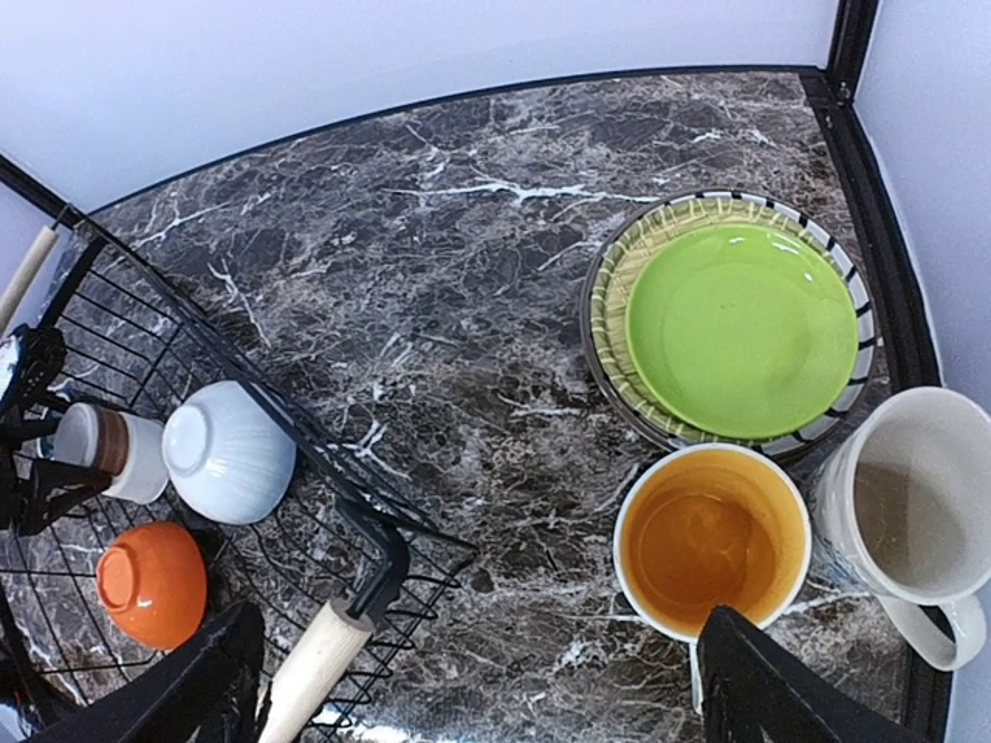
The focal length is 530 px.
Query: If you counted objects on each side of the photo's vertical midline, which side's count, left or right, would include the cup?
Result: right
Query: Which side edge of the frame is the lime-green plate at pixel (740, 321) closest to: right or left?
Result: right
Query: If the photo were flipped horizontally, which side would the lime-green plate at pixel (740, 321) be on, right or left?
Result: left
